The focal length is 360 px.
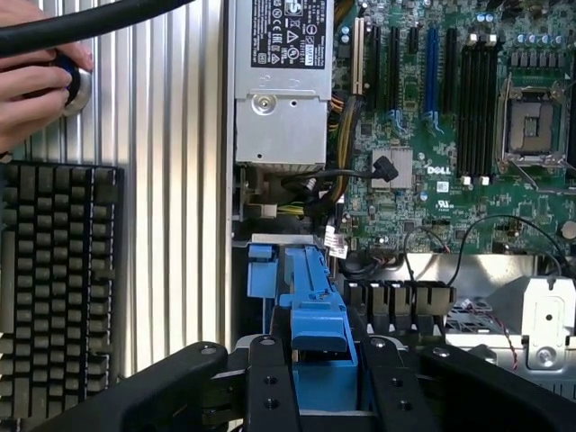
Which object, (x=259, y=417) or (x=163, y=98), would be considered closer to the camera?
(x=259, y=417)

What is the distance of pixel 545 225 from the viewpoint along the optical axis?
1.319 feet

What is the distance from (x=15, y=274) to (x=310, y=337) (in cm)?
42.0

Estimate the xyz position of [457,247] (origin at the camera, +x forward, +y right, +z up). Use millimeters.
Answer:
(403, 194, -31)

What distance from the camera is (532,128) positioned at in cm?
39.2

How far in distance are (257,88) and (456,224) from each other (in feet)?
0.927

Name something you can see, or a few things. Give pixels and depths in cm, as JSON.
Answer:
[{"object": "blue carrier", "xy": [316, 305], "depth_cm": 13.0}, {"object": "keyboard", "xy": [54, 279], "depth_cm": 39.1}]

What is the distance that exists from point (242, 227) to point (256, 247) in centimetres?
2.8

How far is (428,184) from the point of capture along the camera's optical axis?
0.398 metres

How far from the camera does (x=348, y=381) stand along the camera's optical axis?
10.8 cm

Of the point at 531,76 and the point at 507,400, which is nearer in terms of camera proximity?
the point at 507,400

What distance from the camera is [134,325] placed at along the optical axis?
0.427 meters

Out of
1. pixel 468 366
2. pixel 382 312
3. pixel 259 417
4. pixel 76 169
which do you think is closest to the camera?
pixel 259 417

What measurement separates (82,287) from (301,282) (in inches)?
13.11

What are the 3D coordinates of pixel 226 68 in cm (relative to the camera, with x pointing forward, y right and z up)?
(25.2, -4.4, 10.8)

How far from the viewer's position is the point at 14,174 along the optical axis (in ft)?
1.261

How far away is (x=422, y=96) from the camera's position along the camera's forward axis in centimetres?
39.0

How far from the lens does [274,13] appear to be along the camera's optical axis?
0.782 ft
